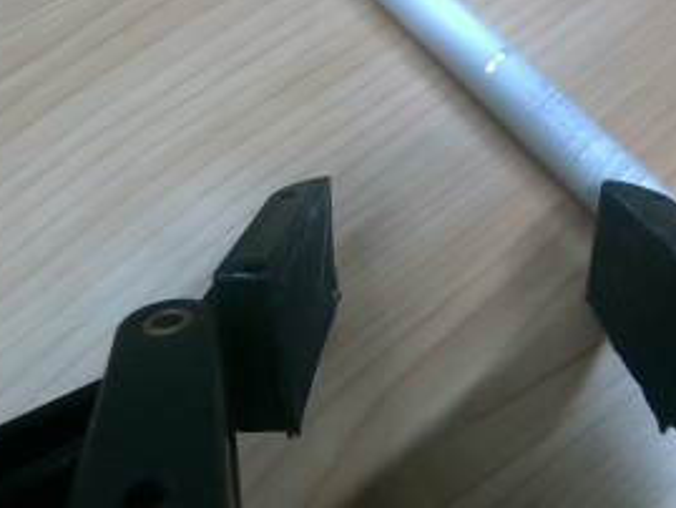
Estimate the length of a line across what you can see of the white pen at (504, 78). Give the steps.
Actual size ≈ 1.3 cm
Opposite edges: (483, 103), (523, 58)
Size in the image = √((523 − 483)² + (103 − 58)²) = 60 px
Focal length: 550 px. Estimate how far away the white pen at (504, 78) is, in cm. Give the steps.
Depth = focal length × actual size / size in the image = 550 × 1.3 / 60 = 11.9 cm
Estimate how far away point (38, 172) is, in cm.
11.7
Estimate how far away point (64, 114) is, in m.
0.122
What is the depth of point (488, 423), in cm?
9.9
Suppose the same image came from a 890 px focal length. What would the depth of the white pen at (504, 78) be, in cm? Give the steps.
Depth = focal length × actual size / size in the image = 890 × 1.3 / 60 = 19.3 cm
